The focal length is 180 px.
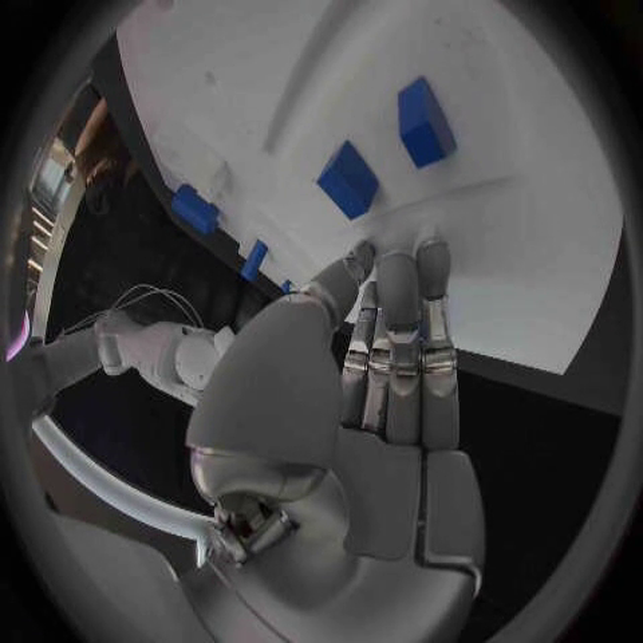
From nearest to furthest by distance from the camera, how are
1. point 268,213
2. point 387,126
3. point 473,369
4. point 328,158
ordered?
point 387,126 < point 328,158 < point 268,213 < point 473,369

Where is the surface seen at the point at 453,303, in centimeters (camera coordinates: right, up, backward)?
(10.0, 1.2, -11.6)

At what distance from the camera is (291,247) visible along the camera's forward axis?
177 mm

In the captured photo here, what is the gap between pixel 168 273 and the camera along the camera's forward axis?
52.0 centimetres

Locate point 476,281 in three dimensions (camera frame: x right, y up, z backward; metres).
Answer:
(0.094, 0.020, -0.085)

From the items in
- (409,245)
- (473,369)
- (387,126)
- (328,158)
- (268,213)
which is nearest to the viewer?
(387,126)

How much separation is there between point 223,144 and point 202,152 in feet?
0.092

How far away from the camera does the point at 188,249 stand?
0.559 metres

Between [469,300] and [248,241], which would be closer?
[469,300]

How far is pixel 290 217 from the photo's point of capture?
0.139 m

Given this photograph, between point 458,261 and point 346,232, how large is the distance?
0.075 metres

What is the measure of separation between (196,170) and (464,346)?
291 millimetres

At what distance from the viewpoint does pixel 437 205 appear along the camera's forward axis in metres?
0.066

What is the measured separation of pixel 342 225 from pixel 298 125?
0.196ft

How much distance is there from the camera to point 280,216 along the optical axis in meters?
0.145

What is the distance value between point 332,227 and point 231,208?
0.446ft

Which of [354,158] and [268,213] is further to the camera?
[268,213]

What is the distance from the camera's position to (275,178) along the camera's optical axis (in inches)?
4.19

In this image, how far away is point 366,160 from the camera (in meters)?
0.063

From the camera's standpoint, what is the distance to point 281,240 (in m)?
0.174

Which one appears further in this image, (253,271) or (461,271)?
(253,271)

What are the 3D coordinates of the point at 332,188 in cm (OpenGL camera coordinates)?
(0.4, 4.2, -6.4)

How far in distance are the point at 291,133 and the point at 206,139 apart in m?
0.083
